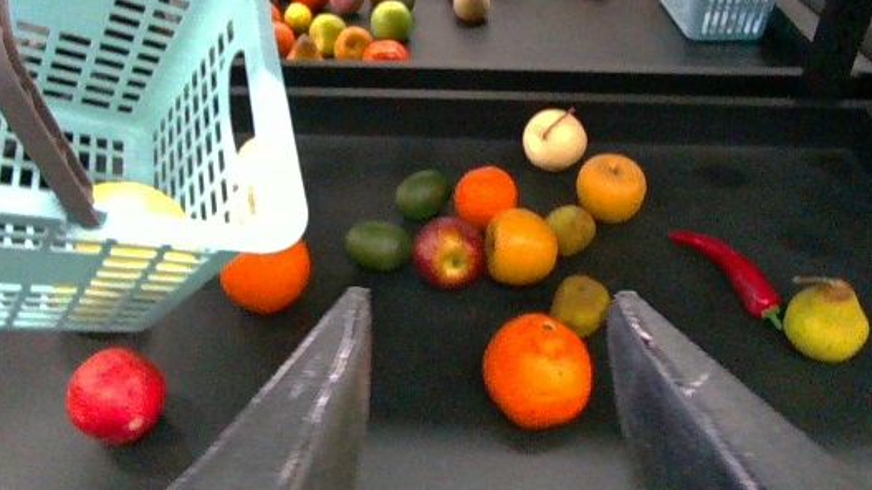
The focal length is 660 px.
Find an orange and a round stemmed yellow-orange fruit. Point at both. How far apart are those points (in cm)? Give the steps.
Orange: at (540, 368), depth ~ 56.4 cm
Round stemmed yellow-orange fruit: at (613, 189), depth ~ 83.5 cm
Offset in the image plane ~ 19.9 cm
Depth offset = 83.5 - 56.4 = 27.1 cm
Total distance = sqrt(offset in the image plane**2 + depth offset**2) = sqrt(19.9**2 + 27.1**2) = 33.6 cm
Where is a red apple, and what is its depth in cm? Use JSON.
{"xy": [447, 252], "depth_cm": 72.1}
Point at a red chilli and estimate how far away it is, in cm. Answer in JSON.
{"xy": [732, 269], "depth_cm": 74.8}
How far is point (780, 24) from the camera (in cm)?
137.0
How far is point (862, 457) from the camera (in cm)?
57.0
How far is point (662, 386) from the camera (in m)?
0.08
